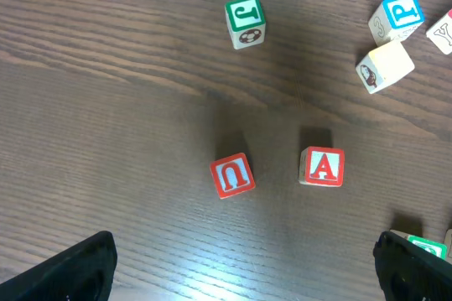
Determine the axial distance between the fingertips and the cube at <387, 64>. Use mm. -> 166 mm
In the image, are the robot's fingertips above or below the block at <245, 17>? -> Below
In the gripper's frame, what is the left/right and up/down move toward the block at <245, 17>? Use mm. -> 3 mm right; 73 mm up
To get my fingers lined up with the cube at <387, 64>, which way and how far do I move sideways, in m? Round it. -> 0.12 m right
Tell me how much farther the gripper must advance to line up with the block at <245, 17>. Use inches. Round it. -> 8 in
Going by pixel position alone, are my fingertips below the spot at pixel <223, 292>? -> No
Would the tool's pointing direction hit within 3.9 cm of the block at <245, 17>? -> No
